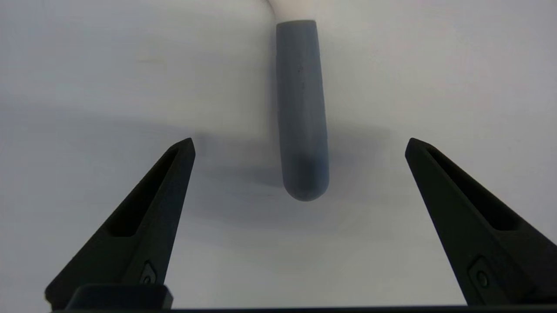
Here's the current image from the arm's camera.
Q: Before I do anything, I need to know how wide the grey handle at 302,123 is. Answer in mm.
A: ~22 mm
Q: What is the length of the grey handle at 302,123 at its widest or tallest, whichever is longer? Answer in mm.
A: ~85 mm
